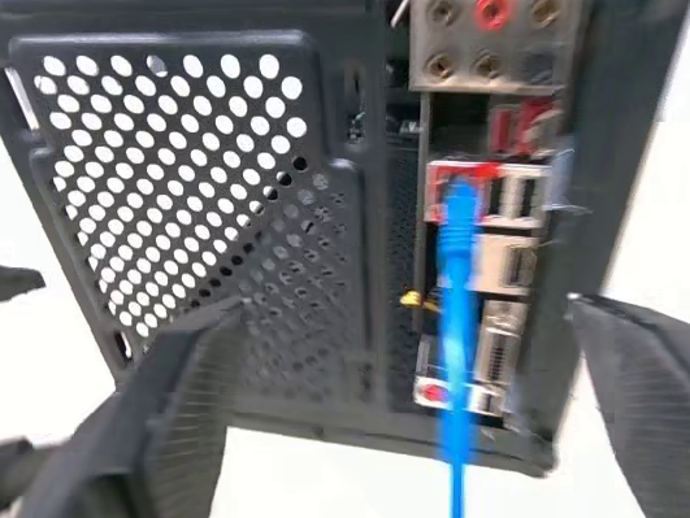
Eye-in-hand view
The surface at x=638, y=414 — depth? Use centimetres. No need to be exact. Answer in a sentence. I'd estimate 8 centimeters.
How far is it from the surface at x=419, y=348 over to the surface at x=638, y=414? Use centimetres. No need to be exact. Answer in a sentence. That's roughly 11 centimeters.
Between the surface at x=360, y=295 and the surface at x=409, y=283, how far is it? Use centimetres. No need to be exact. Tell me briefly. Just about 2 centimeters.
When you look at this photo, can you tell me which of the two, the surface at x=419, y=348 or the surface at x=513, y=226, is positioned farther away from the camera that took it? Tell me briefly. The surface at x=419, y=348, by depth.
